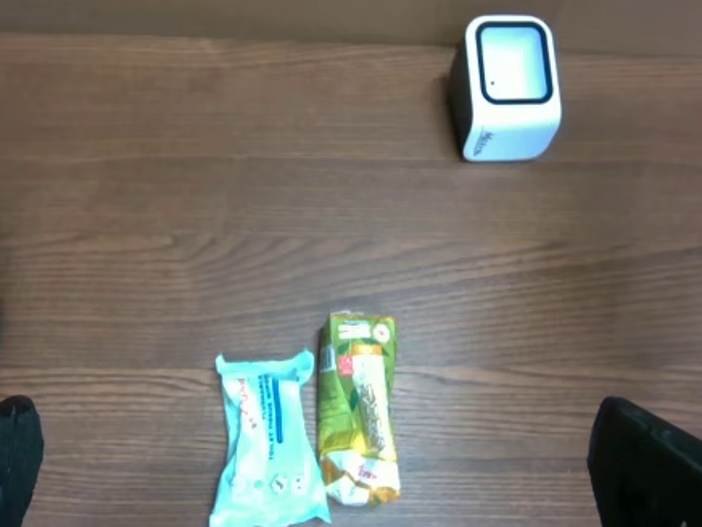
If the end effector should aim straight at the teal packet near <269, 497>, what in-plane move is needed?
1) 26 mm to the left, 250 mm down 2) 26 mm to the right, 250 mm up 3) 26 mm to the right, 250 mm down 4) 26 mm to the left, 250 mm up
1
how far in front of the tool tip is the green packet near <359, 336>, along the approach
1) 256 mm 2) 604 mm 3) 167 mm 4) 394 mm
1
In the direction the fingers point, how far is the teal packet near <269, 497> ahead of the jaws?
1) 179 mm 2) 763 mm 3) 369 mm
1
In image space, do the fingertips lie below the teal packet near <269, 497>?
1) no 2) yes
1
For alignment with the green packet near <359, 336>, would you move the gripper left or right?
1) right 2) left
1
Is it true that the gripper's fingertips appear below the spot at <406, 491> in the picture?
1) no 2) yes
1
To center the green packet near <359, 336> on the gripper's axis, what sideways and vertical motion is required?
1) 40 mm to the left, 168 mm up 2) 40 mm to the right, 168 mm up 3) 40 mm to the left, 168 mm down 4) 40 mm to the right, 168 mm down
4
